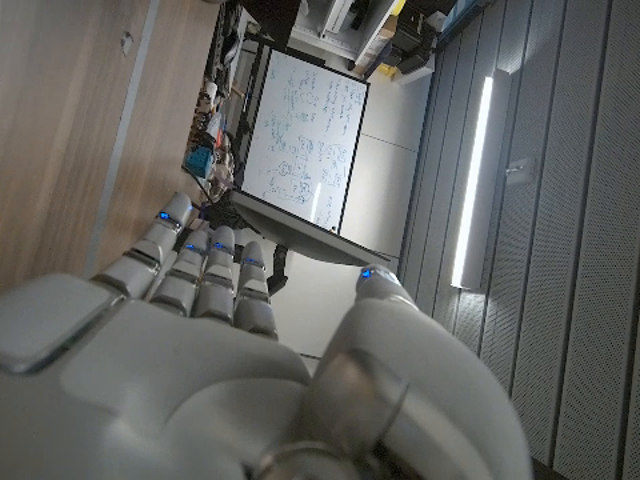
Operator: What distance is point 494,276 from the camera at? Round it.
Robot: about 6 feet
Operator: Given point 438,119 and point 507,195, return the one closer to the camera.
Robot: point 507,195
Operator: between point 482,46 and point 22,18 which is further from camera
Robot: point 482,46
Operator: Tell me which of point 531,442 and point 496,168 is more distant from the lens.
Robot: point 496,168
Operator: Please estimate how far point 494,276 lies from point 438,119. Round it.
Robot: about 5 feet
